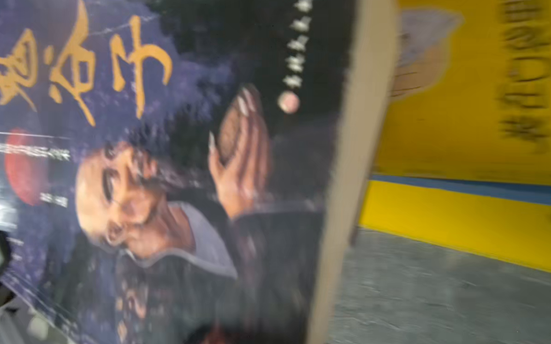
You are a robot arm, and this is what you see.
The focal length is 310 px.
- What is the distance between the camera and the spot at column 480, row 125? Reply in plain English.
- Around 0.160 m.
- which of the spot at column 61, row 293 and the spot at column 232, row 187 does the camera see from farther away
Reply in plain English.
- The spot at column 61, row 293 sits farther back.
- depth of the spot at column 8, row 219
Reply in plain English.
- 0.151 m.
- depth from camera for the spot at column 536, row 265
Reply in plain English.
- Around 0.255 m.
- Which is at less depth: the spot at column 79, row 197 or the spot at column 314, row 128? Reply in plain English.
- The spot at column 314, row 128 is closer to the camera.
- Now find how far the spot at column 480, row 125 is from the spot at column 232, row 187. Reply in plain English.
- 0.129 m or so.
